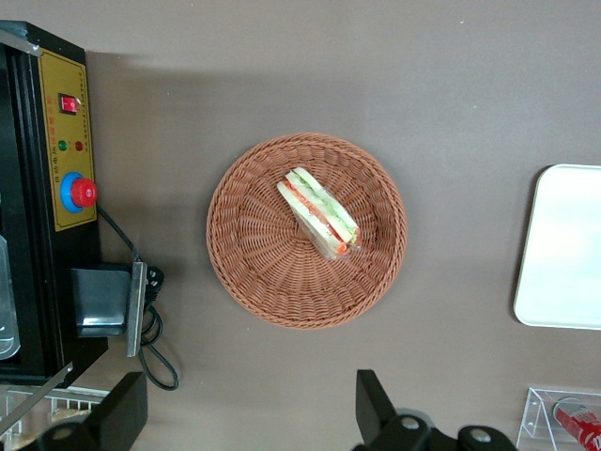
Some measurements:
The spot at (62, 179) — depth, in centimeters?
approximately 48.6 centimeters
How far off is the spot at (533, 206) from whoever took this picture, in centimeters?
approximately 56.6 centimeters
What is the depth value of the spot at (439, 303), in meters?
approximately 0.606 meters
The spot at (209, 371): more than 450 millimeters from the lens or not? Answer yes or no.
yes
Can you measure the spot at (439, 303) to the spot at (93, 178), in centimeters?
approximately 58.9 centimeters
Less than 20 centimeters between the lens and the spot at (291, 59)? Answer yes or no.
no
